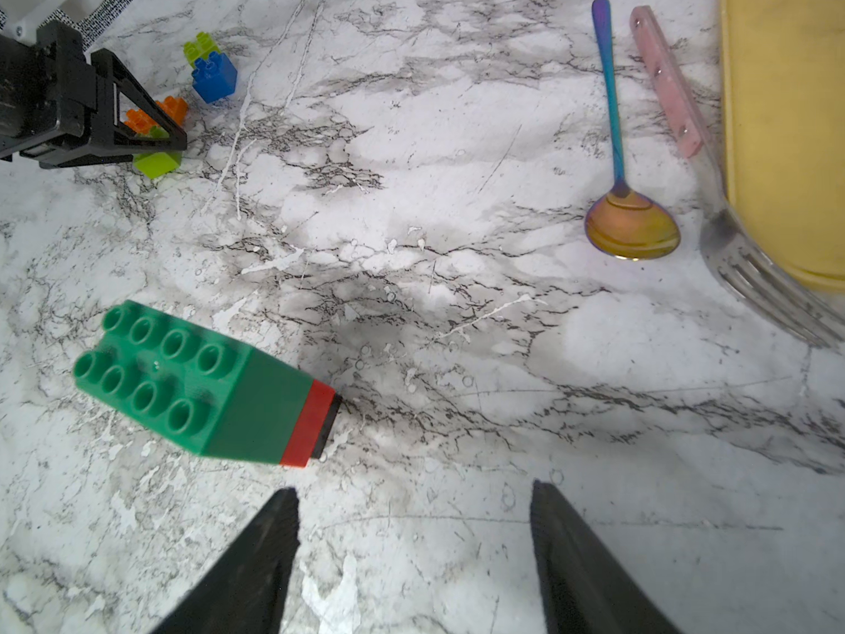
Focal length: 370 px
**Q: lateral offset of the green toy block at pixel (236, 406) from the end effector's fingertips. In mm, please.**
Left 53 millimetres

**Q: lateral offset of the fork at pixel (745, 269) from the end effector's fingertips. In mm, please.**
Right 145 millimetres

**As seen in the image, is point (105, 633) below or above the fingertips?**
Below

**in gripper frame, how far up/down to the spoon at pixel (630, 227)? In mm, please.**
Up 36 millimetres

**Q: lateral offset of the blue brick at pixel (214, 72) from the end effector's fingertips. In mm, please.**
Left 189 millimetres

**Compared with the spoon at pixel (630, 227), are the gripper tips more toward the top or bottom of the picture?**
Bottom

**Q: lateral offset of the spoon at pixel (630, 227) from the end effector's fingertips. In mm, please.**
Right 104 millimetres

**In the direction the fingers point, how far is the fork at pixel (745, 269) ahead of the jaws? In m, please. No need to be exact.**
Approx. 0.09 metres

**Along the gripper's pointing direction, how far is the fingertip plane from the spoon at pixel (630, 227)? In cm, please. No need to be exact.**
Approx. 11 centimetres

